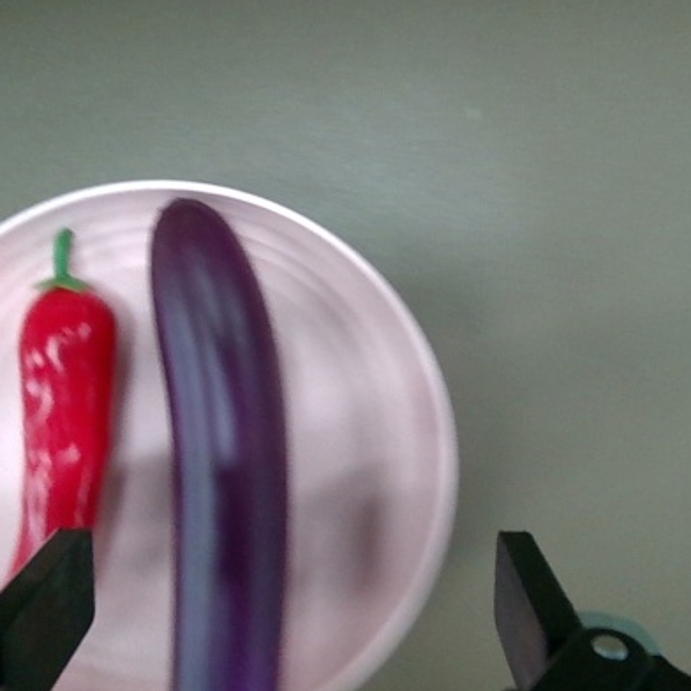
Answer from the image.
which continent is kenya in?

kenya is in africa.

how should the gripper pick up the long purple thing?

close the jaws gently across its narrow width near the middle so it stays balanced.

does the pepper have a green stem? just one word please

yes

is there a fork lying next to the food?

no, there's no fork in view.

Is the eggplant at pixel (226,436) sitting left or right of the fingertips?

left

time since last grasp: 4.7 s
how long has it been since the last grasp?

it's been 4.7 seconds since the last grasp.

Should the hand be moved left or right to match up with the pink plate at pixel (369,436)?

right

